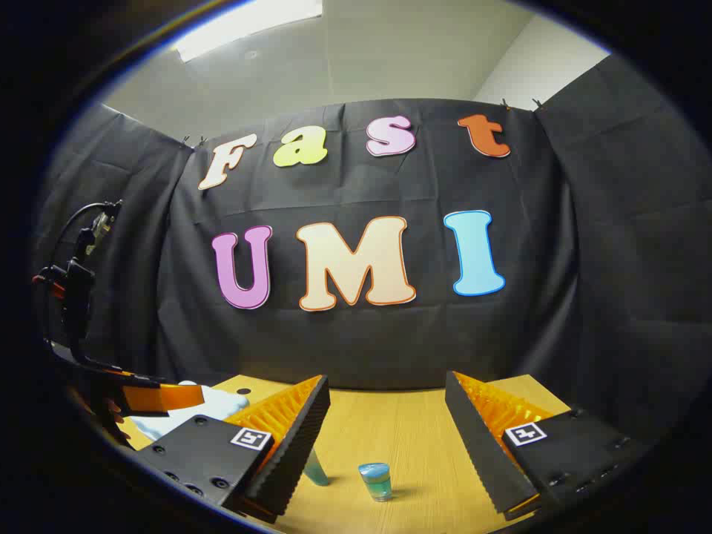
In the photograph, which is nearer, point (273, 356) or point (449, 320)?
point (449, 320)

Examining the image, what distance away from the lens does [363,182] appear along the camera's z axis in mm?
781

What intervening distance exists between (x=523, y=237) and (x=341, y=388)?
83.0 centimetres

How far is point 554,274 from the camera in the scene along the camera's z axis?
59.7cm

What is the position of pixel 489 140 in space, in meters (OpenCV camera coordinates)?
(0.523, -0.603, 0.727)

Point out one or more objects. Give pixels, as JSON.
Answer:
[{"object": "suitcase", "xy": [216, 404]}, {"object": "small blue-lidded jar", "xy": [376, 480]}, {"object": "teal tube", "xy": [314, 469]}]

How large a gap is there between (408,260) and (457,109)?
33.94 inches

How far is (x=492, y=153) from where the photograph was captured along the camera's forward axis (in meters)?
0.717

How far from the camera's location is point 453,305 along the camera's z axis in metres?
0.646

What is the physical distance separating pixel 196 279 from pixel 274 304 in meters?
0.388

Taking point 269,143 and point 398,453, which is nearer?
point 398,453

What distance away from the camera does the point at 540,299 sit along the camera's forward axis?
23.65 inches

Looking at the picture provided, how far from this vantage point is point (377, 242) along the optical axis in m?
0.723

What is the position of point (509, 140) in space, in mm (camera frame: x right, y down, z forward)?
(623, -626, 709)

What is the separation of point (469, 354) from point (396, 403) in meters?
0.282

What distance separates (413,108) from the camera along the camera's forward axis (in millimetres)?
826

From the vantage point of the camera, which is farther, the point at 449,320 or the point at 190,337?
the point at 190,337

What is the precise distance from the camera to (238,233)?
0.789 meters
